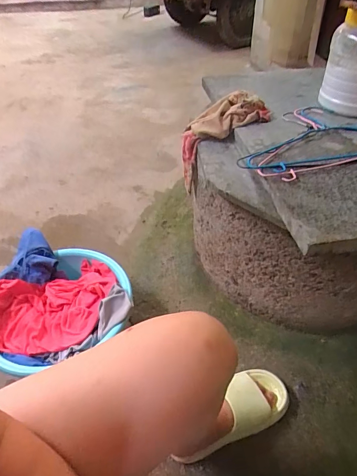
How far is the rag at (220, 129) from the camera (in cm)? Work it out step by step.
Edges: (183, 178), (264, 103)
Actual size ≈ 25.3 cm
Apparent size = sqrt((264 - 183)^2 + (178 - 103)^2) = 110 px
Focal length ≈ 360 px
Distance from the camera = focal length * actual size / apparent size = 360 * 25.3 / 110 = 82.8 cm
